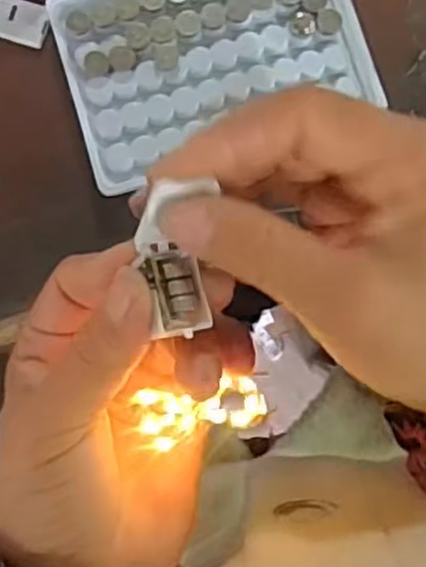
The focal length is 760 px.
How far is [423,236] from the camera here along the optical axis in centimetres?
20.7

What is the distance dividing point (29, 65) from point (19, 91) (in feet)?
0.04

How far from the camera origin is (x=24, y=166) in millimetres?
337

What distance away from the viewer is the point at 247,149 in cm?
20.5

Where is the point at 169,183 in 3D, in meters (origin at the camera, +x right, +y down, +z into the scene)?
(-0.012, -0.028, 0.209)

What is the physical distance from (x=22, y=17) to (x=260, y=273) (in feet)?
0.65

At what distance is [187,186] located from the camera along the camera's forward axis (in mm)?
210

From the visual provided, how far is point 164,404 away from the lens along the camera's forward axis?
24.3 centimetres

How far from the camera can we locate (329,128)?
0.661 ft

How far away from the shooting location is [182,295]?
226 mm

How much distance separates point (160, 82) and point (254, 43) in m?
0.04

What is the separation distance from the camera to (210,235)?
214mm

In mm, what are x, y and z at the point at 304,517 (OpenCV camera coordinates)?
(33, 85, 285)

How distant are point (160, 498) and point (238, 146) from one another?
12.1 cm

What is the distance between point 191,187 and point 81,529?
4.34 inches

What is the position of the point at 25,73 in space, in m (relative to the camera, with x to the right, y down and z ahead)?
(-0.087, -0.097, 0.340)

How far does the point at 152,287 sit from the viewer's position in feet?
0.72
